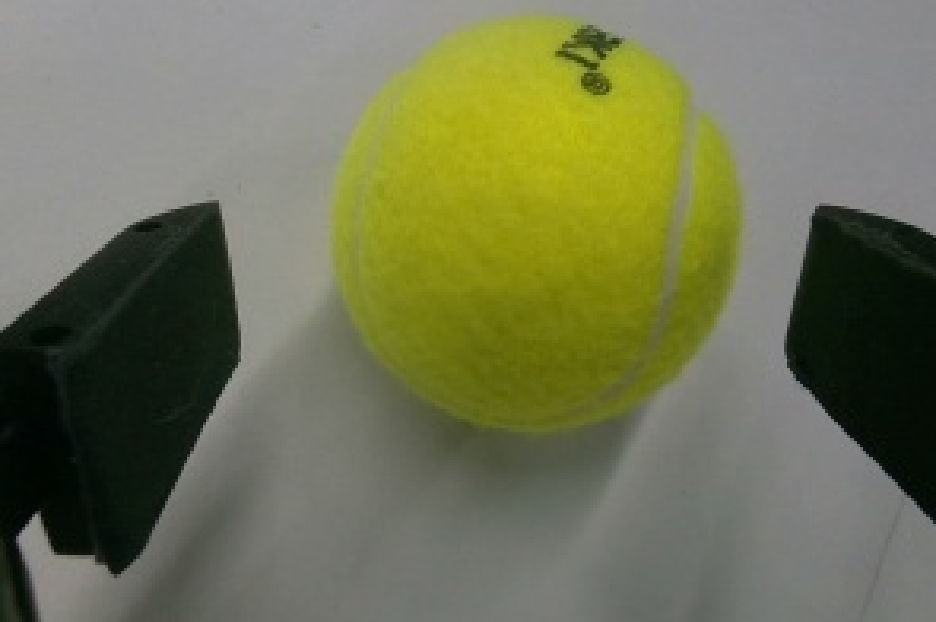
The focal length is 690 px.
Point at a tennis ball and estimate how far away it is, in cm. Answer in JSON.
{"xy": [537, 191], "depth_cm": 8.6}
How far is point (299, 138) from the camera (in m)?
0.153
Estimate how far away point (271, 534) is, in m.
0.120
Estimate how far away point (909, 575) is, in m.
0.147
